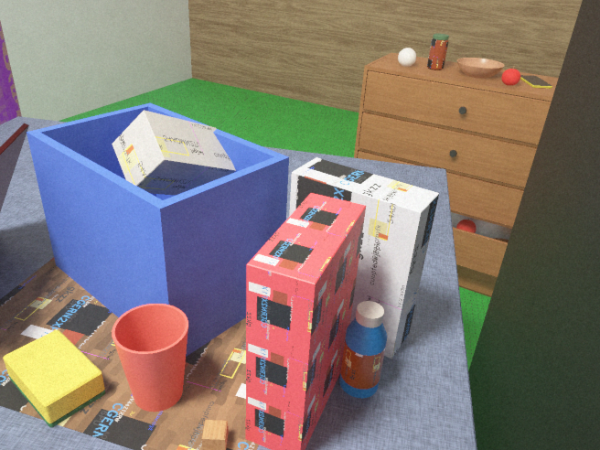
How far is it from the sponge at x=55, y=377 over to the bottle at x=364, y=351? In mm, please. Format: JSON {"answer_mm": 342}
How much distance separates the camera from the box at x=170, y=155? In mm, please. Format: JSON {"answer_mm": 618}
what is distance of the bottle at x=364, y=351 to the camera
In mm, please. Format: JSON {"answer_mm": 573}
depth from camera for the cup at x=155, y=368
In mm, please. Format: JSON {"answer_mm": 529}
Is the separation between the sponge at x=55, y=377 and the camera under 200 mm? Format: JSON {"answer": false}
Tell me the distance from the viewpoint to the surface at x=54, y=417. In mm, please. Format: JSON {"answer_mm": 542}
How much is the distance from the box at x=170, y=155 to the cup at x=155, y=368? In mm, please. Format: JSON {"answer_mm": 249}
